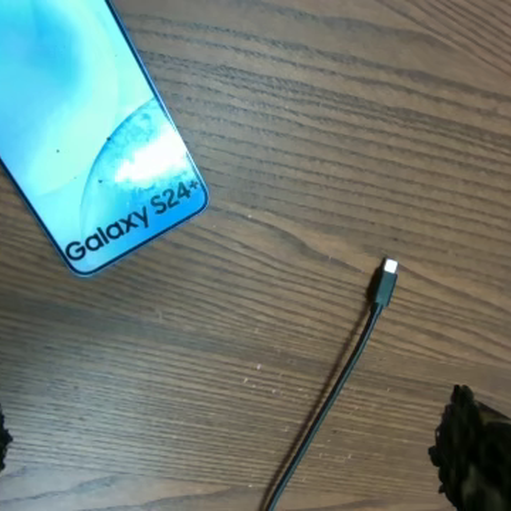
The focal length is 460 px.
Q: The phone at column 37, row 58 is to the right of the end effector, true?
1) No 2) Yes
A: 1)
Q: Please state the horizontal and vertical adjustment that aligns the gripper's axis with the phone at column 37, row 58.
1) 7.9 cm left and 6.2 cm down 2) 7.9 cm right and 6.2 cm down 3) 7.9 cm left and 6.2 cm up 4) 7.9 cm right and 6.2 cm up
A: 3)
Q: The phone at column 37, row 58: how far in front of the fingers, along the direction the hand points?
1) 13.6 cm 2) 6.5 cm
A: 1)
